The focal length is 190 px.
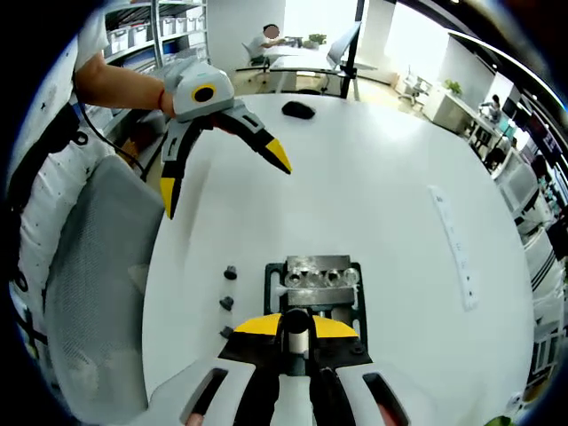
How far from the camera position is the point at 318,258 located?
223 millimetres

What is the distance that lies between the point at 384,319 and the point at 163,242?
1.202 feet

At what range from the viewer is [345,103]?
1.822 ft

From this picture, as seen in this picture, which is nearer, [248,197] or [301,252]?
[301,252]

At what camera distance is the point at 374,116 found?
524mm

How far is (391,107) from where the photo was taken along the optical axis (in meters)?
2.391

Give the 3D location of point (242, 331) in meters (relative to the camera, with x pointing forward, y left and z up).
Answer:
(0.078, 0.024, -0.050)

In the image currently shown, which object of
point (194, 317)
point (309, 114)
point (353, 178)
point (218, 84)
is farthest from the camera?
point (309, 114)

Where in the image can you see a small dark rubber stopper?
[295,331]

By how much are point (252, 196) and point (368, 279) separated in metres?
0.231

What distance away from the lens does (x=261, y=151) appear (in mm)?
233

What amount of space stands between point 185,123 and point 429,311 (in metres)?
0.465

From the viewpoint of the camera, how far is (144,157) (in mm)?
1233

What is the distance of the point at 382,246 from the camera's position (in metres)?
0.285

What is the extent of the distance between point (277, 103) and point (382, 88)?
4.246 m

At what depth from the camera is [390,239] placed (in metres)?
0.292

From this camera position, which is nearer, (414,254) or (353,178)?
(414,254)

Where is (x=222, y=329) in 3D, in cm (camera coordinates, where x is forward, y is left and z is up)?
(20.9, 9.1, -13.5)
